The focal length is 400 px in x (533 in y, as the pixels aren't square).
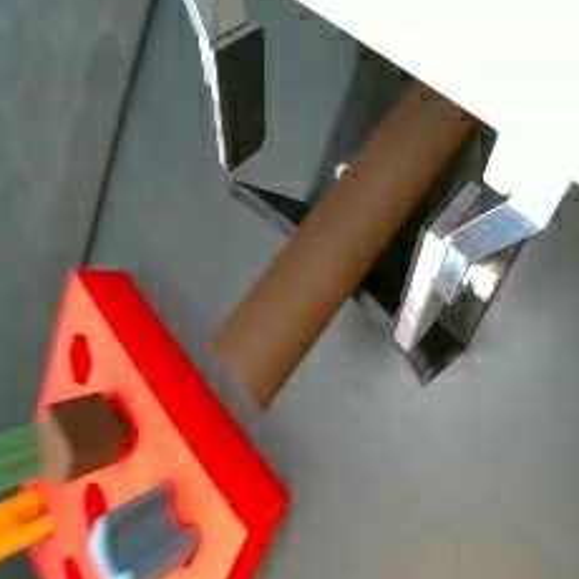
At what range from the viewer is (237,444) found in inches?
11.32

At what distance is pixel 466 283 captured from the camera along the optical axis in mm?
205

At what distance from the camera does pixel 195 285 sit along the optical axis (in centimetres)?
32.6

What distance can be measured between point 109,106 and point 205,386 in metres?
0.21

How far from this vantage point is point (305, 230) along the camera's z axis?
177mm

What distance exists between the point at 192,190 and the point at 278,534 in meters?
0.21

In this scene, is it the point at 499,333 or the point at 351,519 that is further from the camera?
the point at 351,519

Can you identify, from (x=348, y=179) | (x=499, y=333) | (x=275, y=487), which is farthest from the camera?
(x=275, y=487)

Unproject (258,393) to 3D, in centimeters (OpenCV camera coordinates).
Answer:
(-1.3, 3.2, 15.8)

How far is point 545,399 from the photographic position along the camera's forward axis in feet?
0.63

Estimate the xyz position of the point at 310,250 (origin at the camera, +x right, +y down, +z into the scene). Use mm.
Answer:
(9, -12, 170)

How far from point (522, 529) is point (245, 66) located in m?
0.21

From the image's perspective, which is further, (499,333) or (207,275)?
(207,275)

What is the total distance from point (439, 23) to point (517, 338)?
16.6cm

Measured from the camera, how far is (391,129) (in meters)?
0.19

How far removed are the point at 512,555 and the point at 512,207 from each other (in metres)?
0.17

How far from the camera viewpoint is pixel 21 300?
410 millimetres

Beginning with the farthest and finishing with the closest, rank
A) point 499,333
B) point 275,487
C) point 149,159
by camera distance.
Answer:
point 149,159
point 275,487
point 499,333

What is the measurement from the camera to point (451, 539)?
217 millimetres

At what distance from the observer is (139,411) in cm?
29.0

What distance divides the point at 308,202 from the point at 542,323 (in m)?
0.14

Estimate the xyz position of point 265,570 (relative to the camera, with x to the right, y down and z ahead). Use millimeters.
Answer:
(-18, 158, 289)

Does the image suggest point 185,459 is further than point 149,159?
No
